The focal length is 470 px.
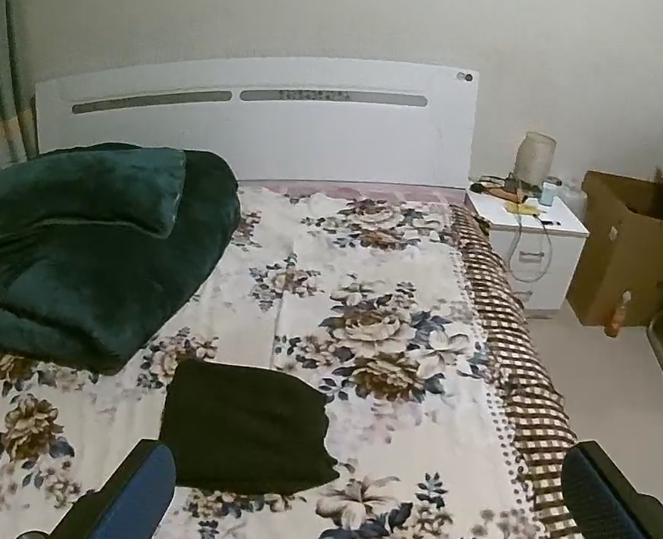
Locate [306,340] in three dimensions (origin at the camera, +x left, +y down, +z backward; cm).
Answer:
(5.5, 15.2, -99.8)

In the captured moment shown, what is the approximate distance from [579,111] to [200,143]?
148.0 centimetres

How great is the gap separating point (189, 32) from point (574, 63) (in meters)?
1.433

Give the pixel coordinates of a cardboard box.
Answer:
(628, 250)

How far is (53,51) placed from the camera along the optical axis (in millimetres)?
1433

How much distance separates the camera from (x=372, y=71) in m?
1.534

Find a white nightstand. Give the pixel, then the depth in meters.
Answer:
(530, 243), 1.547 meters

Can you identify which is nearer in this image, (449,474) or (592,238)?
(449,474)

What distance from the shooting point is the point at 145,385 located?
871mm

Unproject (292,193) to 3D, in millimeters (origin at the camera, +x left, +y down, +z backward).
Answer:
(135, -261, -1582)

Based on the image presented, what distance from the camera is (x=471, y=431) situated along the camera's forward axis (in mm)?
795

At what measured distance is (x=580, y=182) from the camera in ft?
5.818

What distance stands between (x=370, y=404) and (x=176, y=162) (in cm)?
88.9

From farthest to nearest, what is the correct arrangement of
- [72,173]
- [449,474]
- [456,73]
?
[456,73] → [72,173] → [449,474]

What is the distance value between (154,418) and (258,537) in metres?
0.316

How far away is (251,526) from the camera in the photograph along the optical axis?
0.643 m

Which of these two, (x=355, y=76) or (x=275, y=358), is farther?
(x=355, y=76)

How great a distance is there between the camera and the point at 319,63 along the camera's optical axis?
1.519 metres

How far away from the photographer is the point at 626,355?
1.574m
